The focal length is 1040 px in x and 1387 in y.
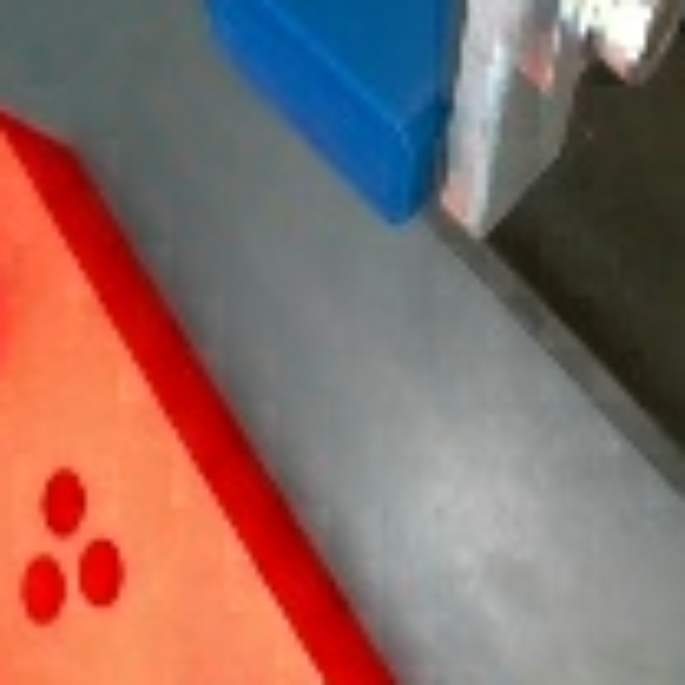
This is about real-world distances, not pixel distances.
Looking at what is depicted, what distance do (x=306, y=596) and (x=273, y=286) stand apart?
3.22 inches

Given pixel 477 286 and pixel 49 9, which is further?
pixel 49 9

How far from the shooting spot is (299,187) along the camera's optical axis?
0.345m

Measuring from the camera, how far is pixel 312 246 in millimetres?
342

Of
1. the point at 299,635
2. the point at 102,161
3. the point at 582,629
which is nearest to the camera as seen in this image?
the point at 299,635

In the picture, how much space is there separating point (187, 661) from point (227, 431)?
6.3 centimetres

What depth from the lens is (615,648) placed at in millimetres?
302

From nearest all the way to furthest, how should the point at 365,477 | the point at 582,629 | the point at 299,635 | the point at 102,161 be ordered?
the point at 299,635 < the point at 582,629 < the point at 365,477 < the point at 102,161

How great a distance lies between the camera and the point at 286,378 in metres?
0.341

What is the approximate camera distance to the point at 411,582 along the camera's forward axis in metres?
0.323

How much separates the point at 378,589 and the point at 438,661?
0.024 m

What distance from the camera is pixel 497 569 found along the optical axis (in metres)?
0.315

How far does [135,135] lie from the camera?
1.206ft

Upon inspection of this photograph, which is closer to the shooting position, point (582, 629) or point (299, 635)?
point (299, 635)

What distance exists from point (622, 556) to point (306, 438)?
0.332ft

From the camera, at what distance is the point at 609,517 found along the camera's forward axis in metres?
0.306

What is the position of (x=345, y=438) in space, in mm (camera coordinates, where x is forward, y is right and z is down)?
(333, 1, 23)

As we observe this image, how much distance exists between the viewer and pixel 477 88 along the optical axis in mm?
124

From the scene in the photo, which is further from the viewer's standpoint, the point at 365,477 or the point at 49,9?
the point at 49,9

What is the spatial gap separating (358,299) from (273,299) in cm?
3.0

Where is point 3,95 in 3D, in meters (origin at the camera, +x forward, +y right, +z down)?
(0.388, -0.130, -0.071)

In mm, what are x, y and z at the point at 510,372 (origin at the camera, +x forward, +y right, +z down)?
(318, 51, 6)

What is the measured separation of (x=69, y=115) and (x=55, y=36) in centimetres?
2.5
